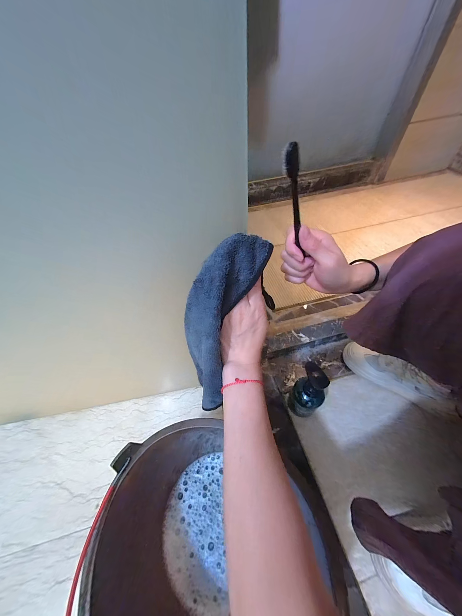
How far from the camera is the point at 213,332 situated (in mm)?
225

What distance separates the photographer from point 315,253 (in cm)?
24.2

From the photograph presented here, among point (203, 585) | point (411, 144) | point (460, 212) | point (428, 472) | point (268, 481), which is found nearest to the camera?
point (268, 481)

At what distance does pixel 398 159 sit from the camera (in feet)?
3.79

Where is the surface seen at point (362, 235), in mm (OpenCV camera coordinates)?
(590, -326, 884)

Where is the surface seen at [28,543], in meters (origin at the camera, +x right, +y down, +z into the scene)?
(-0.371, 0.431, 0.362)

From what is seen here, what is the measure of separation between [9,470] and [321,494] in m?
0.66

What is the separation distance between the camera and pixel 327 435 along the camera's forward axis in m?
0.45

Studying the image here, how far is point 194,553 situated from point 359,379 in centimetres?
48.5

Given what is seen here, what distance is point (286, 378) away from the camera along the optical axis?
1.702 ft

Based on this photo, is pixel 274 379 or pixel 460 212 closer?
pixel 274 379

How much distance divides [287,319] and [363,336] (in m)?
0.38

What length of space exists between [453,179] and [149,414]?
1873 millimetres

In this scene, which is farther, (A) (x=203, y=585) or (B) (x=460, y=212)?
(B) (x=460, y=212)

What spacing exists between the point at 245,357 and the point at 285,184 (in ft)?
3.73

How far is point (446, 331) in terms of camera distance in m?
0.21

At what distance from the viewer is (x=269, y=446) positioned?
203 millimetres

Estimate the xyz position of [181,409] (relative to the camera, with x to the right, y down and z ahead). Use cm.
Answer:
(-12.3, 25.2, 48.8)

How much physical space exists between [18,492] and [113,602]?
31.8cm

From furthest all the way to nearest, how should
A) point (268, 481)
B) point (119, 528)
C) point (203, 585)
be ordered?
point (119, 528) → point (203, 585) → point (268, 481)

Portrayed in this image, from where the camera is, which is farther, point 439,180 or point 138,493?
point 439,180

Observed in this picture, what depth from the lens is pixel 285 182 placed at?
1.07 metres

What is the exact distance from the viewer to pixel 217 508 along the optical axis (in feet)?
1.16
